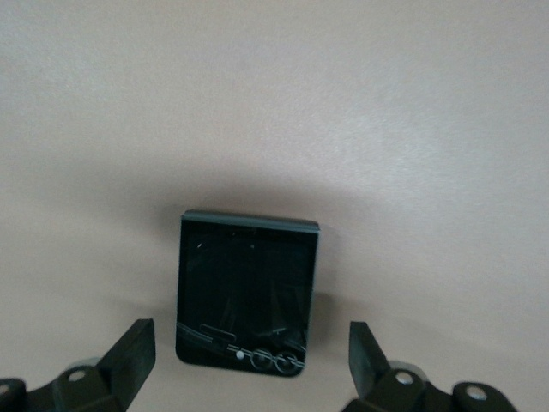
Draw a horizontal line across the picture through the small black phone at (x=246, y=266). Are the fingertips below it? Yes.
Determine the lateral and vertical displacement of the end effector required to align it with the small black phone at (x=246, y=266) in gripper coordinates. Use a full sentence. The alignment correction needed for the small black phone at (x=246, y=266) in the end effector's frame is 0.5cm to the left and 2.8cm up.
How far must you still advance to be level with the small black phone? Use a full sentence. Along where the gripper points, the separation between its tips and the small black phone is 1.0cm.
